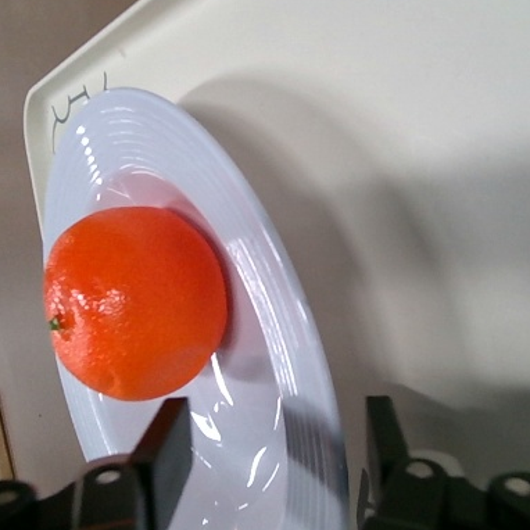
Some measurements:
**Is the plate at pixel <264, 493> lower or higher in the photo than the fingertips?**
In the photo, the plate at pixel <264, 493> appears lower than the fingertips.

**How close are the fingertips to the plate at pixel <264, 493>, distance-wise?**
roughly 7.0 centimeters

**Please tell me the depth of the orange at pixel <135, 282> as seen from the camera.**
About 18.5 centimeters from the camera.

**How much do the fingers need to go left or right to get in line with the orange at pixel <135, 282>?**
Approximately 5.0 centimeters left.

